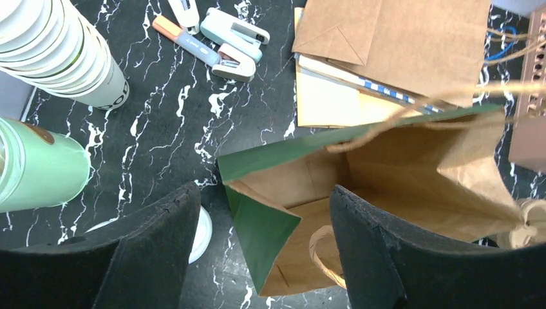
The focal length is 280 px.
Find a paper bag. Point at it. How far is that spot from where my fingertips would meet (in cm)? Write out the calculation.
Where the fingertips would meet: at (263, 190), depth ≈ 14.9 cm
Paper bag: at (408, 43), depth ≈ 46.2 cm
Forward = object depth - fingertip depth = 46.2 - 14.9 = 31.3 cm
Right of the fingertips ≈ 23.8 cm
Down from the fingertips ≈ -20.8 cm
Straight-line distance = √(forward² + right² + down²) = √(31.3² + 23.8² + (-20.8)²) = 44.5 cm
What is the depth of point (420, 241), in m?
0.07
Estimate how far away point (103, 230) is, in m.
0.09
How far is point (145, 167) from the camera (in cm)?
41.8
